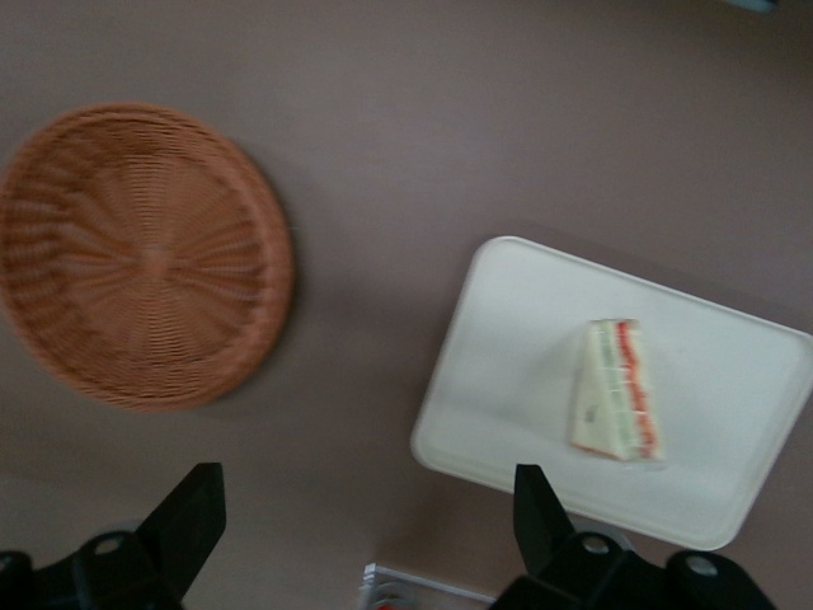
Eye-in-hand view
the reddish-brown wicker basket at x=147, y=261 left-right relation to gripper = Left
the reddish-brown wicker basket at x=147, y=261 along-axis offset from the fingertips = 355 millimeters
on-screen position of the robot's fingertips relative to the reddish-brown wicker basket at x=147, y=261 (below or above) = Below
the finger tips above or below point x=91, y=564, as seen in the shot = Above
